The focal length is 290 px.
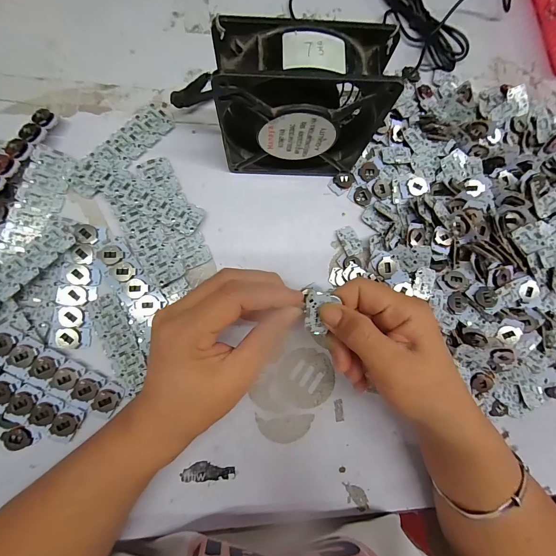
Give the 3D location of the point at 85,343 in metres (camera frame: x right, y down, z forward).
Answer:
(-0.167, 0.056, 0.247)

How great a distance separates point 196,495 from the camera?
9.65 inches

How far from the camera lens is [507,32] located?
34.2 cm

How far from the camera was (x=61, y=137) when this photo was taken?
0.262 m

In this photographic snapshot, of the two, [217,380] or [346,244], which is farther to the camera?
[346,244]

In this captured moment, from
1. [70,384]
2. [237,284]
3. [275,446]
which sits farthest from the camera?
[275,446]

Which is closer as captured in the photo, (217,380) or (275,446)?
(217,380)

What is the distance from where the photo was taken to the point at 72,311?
9.62 inches

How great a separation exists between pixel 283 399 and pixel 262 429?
0.032 meters

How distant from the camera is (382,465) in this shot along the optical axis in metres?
0.270

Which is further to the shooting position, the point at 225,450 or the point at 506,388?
the point at 506,388

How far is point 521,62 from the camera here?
34.2cm

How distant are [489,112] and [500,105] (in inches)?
0.52

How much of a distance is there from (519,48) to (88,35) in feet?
1.584

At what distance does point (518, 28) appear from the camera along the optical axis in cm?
34.5

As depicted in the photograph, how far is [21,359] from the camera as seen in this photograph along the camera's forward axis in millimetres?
228

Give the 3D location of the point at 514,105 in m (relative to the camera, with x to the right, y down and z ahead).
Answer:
(0.255, -0.186, 0.308)

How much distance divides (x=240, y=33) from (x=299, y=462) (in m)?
0.335

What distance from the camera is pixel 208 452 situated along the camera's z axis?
0.253 m

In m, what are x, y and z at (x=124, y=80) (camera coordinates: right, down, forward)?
(-0.151, -0.194, 0.282)

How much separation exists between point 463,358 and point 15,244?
0.414 metres

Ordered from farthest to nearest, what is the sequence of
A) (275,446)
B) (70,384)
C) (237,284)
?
(275,446) → (70,384) → (237,284)

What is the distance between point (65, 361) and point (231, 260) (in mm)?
162
